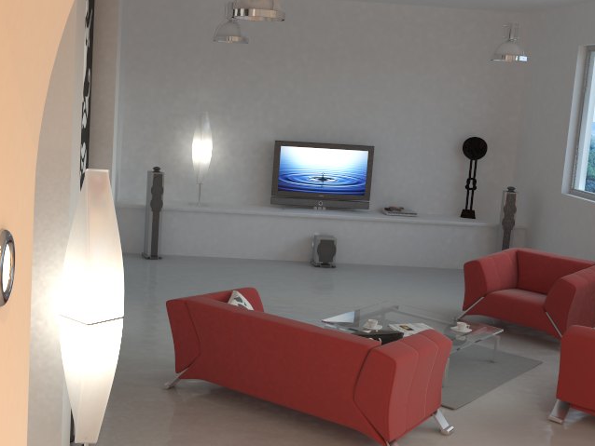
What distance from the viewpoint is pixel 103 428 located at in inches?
207

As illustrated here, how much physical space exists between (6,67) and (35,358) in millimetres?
3590

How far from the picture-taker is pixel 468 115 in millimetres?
11716

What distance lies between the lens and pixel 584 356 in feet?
19.7

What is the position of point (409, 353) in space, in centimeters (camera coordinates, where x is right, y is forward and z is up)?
(68, 512, -79)

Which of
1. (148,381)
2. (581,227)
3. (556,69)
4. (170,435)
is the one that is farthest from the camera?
(556,69)

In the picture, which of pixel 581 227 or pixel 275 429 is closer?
pixel 275 429

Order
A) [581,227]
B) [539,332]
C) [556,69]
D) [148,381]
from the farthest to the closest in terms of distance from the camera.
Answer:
[556,69] → [581,227] → [539,332] → [148,381]

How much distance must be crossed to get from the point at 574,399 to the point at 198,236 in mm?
5863

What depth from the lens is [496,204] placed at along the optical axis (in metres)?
12.0

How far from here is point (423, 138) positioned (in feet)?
38.3

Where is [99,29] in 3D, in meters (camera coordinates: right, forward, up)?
(-1.64, 6.71, 1.60)

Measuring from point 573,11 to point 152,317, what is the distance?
6.43 meters

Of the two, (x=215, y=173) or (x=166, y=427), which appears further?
(x=215, y=173)

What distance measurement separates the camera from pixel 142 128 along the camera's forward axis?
11.1 metres

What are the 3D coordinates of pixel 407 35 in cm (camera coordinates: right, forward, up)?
(149, 1141, 256)

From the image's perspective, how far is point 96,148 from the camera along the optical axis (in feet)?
22.5

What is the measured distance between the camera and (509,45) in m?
8.97

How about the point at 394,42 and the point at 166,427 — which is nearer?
the point at 166,427

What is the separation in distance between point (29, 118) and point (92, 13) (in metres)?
5.76

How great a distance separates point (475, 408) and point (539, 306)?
209 centimetres

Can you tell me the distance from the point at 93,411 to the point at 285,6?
8.08m

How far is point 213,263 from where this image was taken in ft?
34.6
